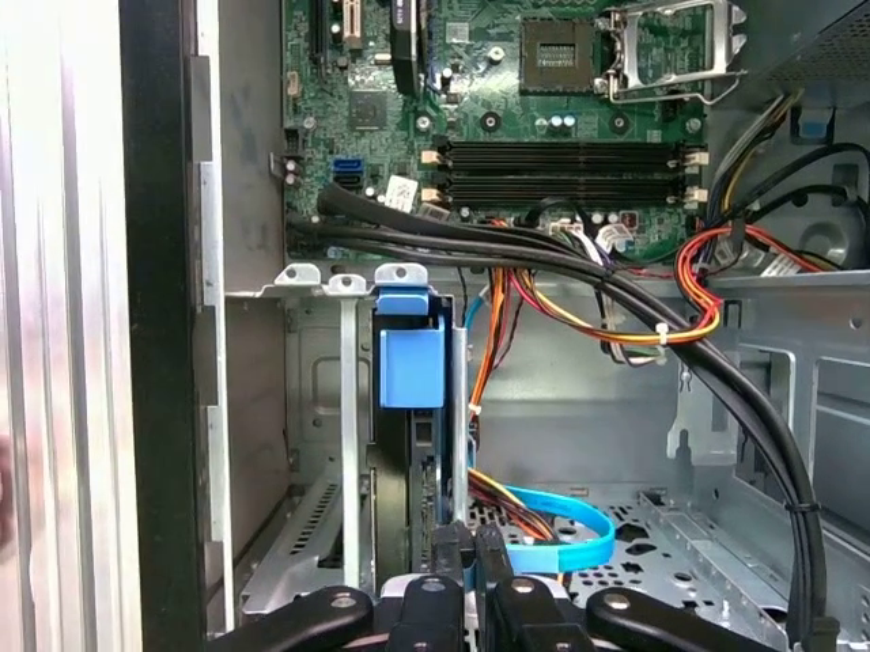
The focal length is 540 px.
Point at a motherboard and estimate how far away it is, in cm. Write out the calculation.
Position in the image: (479, 114)
Edges: (284, 130), (703, 130)
Size in the image = 703 − 284 = 419 px
True size ≈ 24.2 cm
Depth = focal length × true size ÷ size in the image = 540 × 24.2 ÷ 419 = 31.2 cm
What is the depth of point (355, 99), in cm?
31.2
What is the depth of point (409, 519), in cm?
18.9
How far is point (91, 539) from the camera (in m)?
0.348
